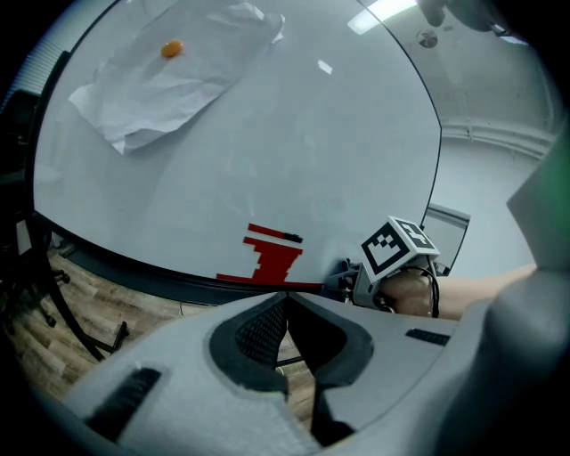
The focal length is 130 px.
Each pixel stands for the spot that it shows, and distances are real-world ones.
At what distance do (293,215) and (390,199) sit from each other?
288 mm

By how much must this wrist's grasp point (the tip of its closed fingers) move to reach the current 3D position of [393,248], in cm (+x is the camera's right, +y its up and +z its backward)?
(12.0, 3.0, -2.5)

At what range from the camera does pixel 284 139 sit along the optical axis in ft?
0.532

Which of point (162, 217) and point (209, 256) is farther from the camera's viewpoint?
point (209, 256)

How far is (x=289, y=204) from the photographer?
19.8 cm

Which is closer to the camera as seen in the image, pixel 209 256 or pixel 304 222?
pixel 209 256

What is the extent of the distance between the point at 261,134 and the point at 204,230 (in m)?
0.146

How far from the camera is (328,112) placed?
0.550 feet

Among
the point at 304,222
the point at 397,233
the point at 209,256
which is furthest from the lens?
the point at 304,222

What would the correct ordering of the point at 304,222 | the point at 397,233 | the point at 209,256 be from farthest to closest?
the point at 304,222 > the point at 209,256 > the point at 397,233

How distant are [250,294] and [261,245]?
0.090 metres

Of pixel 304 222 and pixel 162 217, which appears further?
pixel 304 222

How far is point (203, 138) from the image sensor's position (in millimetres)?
127

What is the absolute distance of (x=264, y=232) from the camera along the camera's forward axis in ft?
0.653

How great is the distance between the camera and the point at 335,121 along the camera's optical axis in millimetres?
177

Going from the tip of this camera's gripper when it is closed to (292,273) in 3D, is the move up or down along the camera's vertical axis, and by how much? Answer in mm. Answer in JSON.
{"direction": "down", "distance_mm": 32}

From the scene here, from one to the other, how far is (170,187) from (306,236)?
21.4cm

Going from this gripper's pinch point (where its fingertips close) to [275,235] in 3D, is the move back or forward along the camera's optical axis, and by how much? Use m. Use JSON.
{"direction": "forward", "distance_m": 0.098}

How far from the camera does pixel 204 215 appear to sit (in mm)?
159

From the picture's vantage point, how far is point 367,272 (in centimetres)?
16.0

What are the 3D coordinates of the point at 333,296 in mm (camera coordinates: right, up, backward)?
(91, -127, -231)

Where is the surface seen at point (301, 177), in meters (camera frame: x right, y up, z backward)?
(0.024, 0.077, -0.191)

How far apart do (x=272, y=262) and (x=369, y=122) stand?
12.96 inches

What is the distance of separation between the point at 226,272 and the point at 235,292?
38 millimetres

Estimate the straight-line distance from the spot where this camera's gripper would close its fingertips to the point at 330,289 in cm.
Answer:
16.5

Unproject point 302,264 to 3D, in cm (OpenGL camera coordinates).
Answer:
(3.2, -6.9, -25.1)

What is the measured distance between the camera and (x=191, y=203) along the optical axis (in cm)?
14.7
